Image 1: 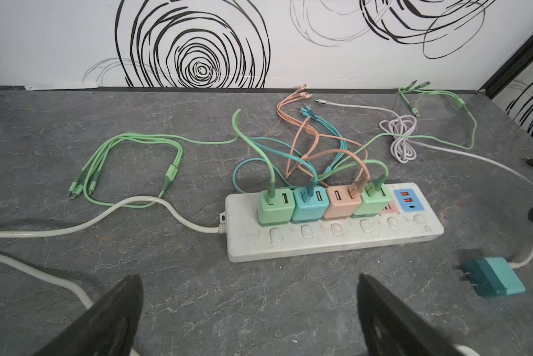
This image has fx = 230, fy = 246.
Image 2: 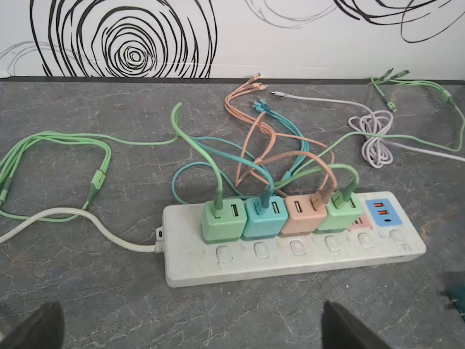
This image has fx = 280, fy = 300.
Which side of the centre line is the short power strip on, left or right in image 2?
right
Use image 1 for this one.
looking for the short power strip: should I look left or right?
right
